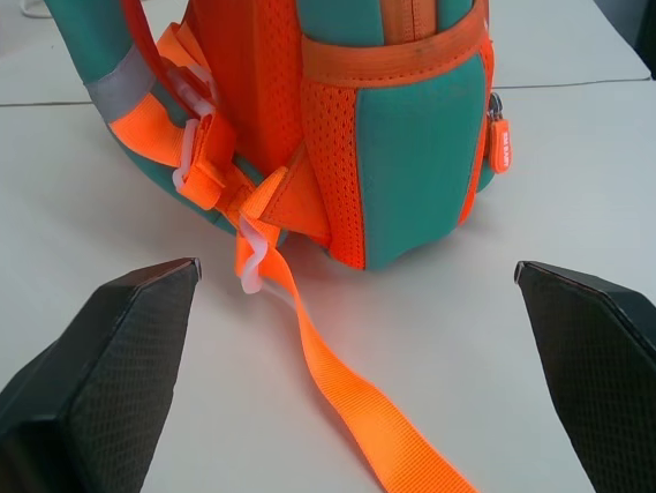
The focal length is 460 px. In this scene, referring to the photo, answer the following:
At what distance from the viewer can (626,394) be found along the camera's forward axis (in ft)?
0.211

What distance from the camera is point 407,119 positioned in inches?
5.87

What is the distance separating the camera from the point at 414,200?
0.176 metres

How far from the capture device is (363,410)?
0.170m

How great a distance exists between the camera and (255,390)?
18.2 centimetres

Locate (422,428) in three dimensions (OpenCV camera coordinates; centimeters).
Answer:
(3.5, 6.7, 16.5)

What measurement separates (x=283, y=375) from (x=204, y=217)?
0.088m

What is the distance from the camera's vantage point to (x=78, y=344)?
0.202 ft

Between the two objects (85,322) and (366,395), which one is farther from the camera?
(366,395)

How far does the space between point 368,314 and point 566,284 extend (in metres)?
0.127

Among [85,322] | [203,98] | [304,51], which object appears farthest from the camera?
[203,98]

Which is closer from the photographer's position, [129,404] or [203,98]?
[129,404]

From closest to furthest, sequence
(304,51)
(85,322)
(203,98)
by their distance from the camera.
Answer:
1. (85,322)
2. (304,51)
3. (203,98)

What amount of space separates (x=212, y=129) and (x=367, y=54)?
88mm

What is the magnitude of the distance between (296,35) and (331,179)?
0.164 feet

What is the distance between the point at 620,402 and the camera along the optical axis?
6.5cm

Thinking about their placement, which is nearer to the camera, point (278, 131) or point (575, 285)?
point (575, 285)

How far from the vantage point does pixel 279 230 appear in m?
0.191

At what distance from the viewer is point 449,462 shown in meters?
0.156

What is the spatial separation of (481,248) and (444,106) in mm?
90

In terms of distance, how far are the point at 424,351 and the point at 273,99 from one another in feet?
0.379

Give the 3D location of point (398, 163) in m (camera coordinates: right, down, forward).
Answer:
(0.025, -0.029, 0.161)

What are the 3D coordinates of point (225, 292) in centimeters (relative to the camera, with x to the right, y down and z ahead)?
(-4.9, 2.2, 21.8)
